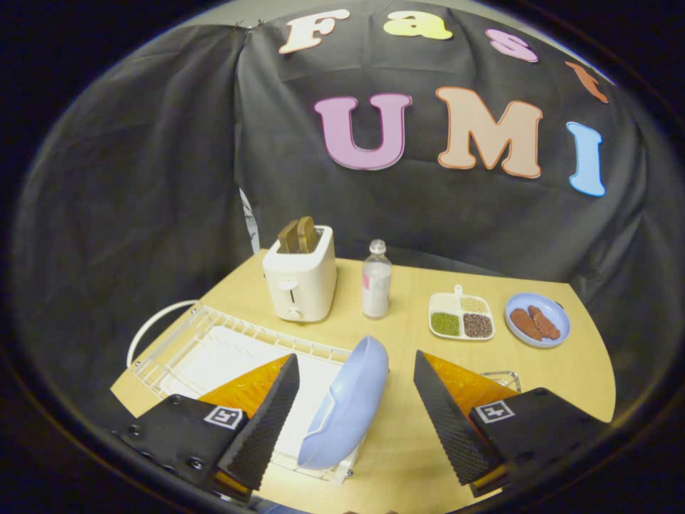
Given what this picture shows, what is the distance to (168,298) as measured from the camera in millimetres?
605

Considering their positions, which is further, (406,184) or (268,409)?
(406,184)

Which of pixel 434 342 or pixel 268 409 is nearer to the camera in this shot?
pixel 268 409

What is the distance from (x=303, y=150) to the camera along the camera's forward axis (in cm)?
75.1

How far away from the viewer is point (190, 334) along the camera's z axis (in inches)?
17.66

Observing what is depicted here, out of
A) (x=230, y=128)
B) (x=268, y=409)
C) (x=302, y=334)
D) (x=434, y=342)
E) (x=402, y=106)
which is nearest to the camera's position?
(x=268, y=409)

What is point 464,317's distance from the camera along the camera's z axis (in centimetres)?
45.6

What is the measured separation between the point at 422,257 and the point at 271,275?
1.931ft

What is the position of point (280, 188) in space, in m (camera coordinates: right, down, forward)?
(-0.247, -0.306, 0.860)

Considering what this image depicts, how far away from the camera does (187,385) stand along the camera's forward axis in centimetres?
31.8

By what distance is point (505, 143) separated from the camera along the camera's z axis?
1.649 feet

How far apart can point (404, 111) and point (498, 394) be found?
2.576 ft

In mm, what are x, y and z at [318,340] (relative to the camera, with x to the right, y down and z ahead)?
(-53, 200, 464)

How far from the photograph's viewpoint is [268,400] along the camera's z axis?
0.269 feet

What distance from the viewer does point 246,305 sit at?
1.889 feet

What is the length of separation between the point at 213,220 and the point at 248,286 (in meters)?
0.343

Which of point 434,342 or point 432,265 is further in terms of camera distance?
point 432,265

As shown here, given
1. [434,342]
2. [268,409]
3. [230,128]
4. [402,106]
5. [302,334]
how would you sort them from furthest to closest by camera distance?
[230,128] > [402,106] > [302,334] > [434,342] > [268,409]

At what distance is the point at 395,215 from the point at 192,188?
2.366 ft

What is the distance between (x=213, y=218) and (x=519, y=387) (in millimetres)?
1041

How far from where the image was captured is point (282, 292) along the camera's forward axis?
1.527 ft

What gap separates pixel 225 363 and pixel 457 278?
2.134 ft

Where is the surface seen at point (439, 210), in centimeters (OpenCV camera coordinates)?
(32.0, -18.2, 71.7)
